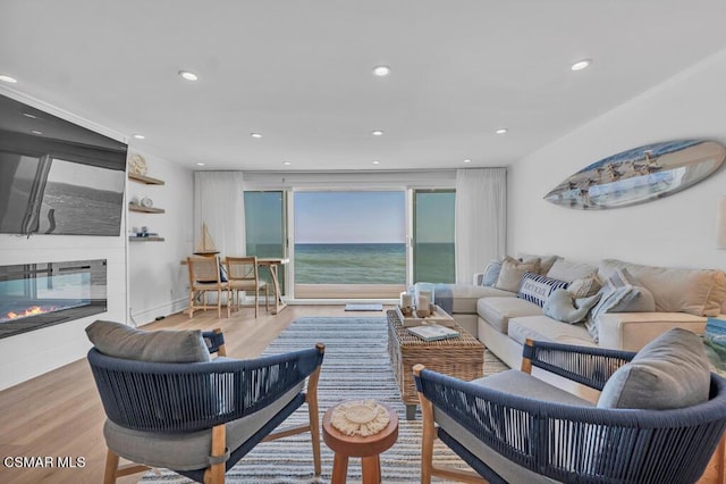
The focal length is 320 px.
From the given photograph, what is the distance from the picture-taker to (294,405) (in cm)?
146

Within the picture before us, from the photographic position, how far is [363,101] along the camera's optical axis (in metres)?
2.70

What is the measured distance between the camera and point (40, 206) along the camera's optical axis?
8.70ft

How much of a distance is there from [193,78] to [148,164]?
8.91 feet

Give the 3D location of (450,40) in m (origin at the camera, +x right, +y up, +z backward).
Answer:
(0.51, 1.16, -1.86)

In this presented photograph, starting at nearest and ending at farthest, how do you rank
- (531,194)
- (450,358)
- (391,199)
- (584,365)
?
1. (584,365)
2. (450,358)
3. (531,194)
4. (391,199)

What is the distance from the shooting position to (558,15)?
5.41ft

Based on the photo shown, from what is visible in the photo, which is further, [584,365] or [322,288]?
[322,288]

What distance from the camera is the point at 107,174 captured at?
10.9 feet

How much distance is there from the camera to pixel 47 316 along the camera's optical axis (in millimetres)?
2775

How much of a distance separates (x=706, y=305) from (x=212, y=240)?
5.79 metres

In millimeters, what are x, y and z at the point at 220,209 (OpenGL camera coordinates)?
(-2399, 545, -5441)

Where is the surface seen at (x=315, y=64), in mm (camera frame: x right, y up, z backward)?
(-309, 1164, -2117)

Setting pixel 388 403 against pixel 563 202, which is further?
pixel 563 202

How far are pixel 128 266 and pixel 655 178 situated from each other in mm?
5209

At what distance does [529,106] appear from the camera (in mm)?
2812

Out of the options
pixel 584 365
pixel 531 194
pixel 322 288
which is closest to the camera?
pixel 584 365

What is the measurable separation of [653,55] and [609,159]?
1084mm

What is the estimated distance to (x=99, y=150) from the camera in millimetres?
3211

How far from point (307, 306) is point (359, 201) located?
278 inches

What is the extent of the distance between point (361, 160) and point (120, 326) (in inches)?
157

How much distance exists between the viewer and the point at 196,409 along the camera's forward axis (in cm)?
107

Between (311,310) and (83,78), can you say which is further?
(311,310)
